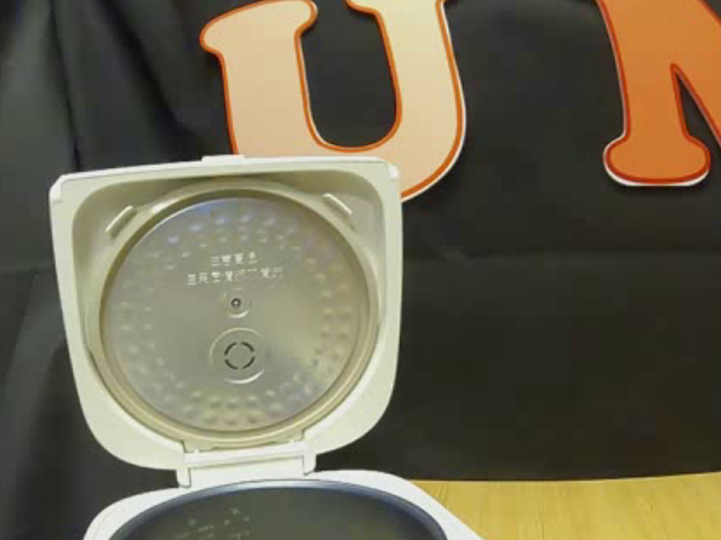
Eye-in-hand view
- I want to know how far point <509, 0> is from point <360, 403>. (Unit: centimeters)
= 47.2
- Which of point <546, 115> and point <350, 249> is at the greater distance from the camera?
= point <546, 115>
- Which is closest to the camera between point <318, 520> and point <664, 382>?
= point <318, 520>
